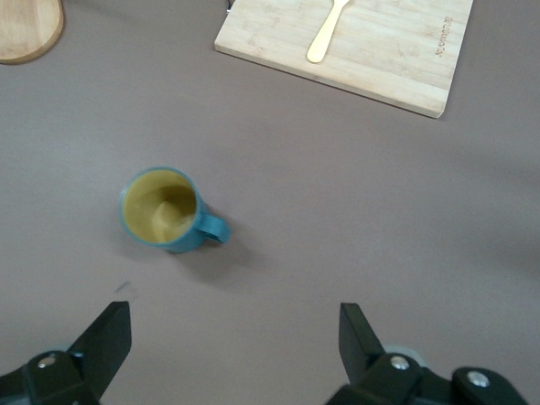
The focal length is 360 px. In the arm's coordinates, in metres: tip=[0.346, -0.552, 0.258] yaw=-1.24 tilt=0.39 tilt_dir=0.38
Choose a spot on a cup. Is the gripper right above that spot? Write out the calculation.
Cup: pixel (166, 215)
Spot straight below the gripper: (255, 309)
Offset right in the image ≈ -0.108 m
Offset up in the image ≈ 0.112 m
Image right, in the arm's axes = (cos(yaw), sin(yaw)) = (cos(-1.24), sin(-1.24)) = (0.325, -0.946)
Image up, in the arm's axes = (-sin(yaw), cos(yaw)) = (0.946, 0.325)
Move = offset right × image right + offset up × image up = -0.108 × (0.325, -0.946) + 0.112 × (0.946, 0.325) = (0.071, 0.139) m
New position = tip + move = (0.346, -0.552) + (0.071, 0.139) = (0.417, -0.413) m
Distance to move = √(0.071² + 0.139²) = 0.156 m
Lined up (within 0.02 m)? 0.156 ≥ 0.02, so no
